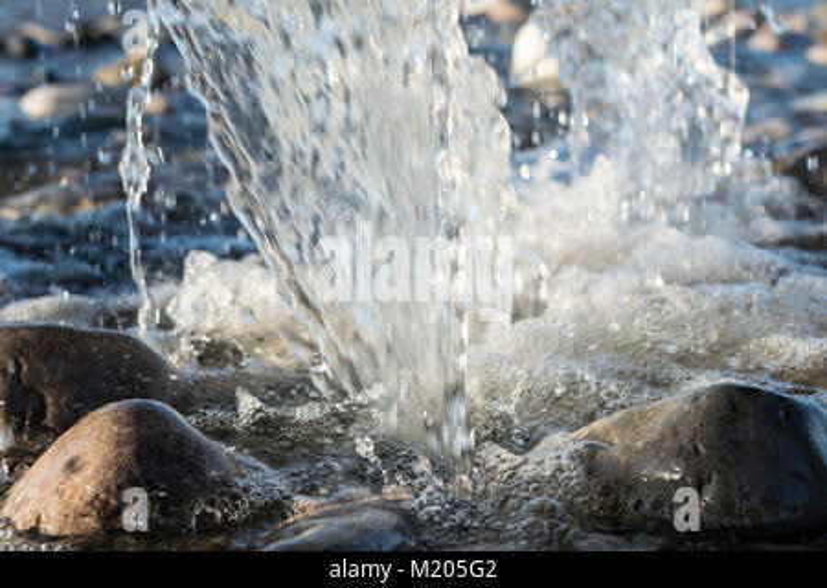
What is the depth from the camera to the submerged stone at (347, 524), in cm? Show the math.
Edges: (267, 536), (413, 536)
True size across the line of sight ≈ 23.7 cm
Size in pixels = 413 − 267 = 146 px
Focal length ≈ 890 px
Depth = focal length × true size / size in pixels = 890 × 23.7 / 146 = 144.5 cm
